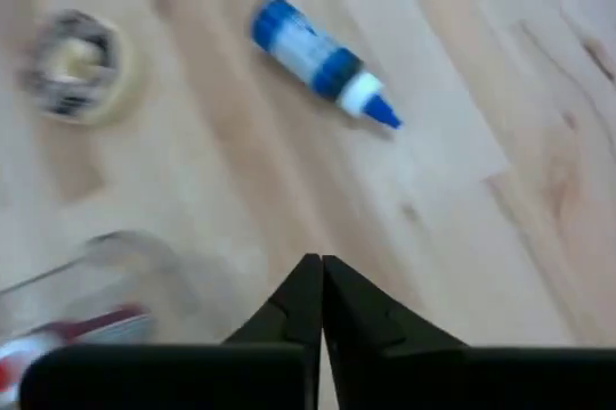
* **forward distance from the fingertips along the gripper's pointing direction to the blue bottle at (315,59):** 161 mm
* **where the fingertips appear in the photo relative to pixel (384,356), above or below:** above
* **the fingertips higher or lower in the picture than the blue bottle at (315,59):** lower
